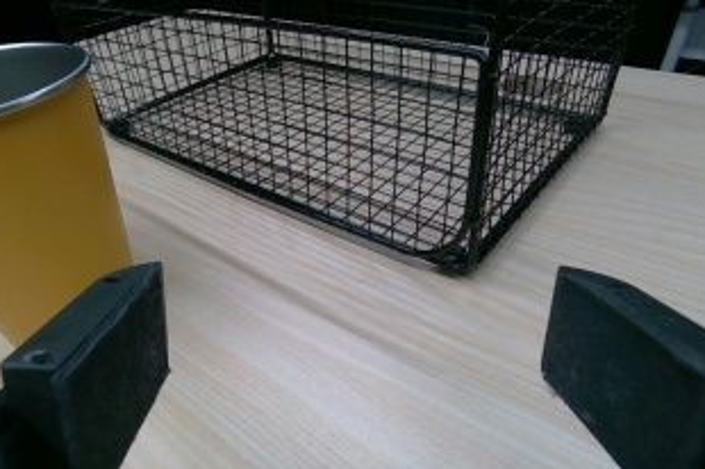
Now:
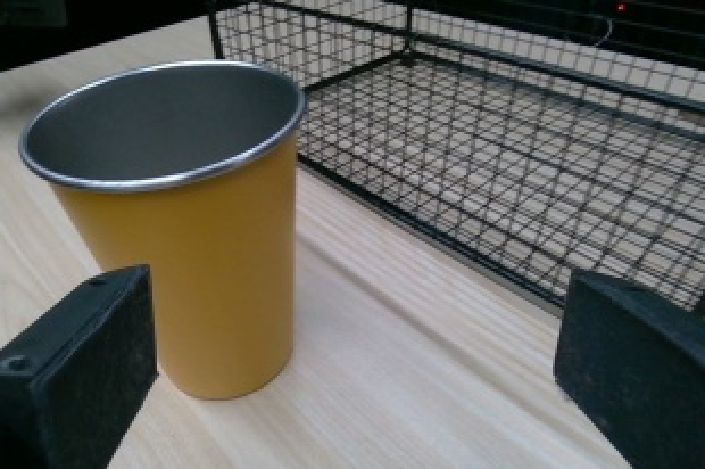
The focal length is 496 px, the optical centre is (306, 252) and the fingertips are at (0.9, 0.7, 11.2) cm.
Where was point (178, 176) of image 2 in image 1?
out of view
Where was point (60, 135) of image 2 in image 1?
out of view
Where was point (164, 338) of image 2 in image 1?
[1, 305]
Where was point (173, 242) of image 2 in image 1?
out of view
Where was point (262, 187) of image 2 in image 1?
[61, 135]
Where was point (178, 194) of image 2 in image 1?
out of view
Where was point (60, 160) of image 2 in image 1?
out of view
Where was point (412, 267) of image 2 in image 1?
[259, 231]
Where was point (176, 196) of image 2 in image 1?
out of view
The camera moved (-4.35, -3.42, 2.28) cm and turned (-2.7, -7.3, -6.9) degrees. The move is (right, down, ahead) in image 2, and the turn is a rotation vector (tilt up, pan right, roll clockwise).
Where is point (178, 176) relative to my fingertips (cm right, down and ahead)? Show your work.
In image 1: out of view, so can't triangulate
Estimated depth ~ 12.0 cm
Right of the camera = (x - centre x) * depth / focal length = (178 - 306) * 12.0 / 496 = -3.1 cm
Down from the camera = (y - centre y) * depth / focal length = (176 - 252) * 12.0 / 496 = -1.8 cm
Offset = (right, down, depth) - fingertips = (-3.1, -1.8, 12.0) - (0.9, 0.7, 11.2) = (-4.0, -2.5, 0.8) cm
Between the fingers? no
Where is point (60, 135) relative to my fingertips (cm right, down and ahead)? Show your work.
In image 1: out of view, so can't triangulate
Estimated depth ~ 16.3 cm
Right of the camera = (x - centre x) * depth / focal length = (60 - 306) * 16.3 / 496 = -8.1 cm
Down from the camera = (y - centre y) * depth / focal length = (135 - 252) * 16.3 / 496 = -3.8 cm
Offset = (right, down, depth) - fingertips = (-8.1, -3.8, 16.3) - (0.9, 0.7, 11.2) = (-9.0, -4.5, 5.1) cm
Between the fingers? no
